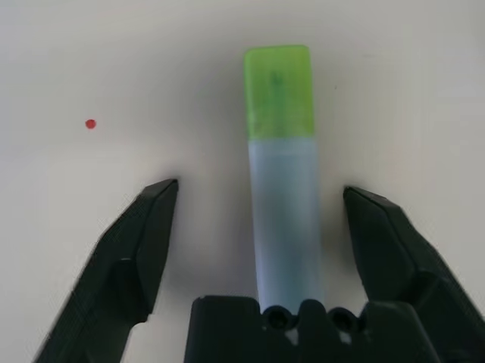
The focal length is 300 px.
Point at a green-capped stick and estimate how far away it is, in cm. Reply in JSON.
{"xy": [280, 166], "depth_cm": 10.7}
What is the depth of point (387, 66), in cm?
11.7
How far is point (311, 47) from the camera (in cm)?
12.0
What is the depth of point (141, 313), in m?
0.088
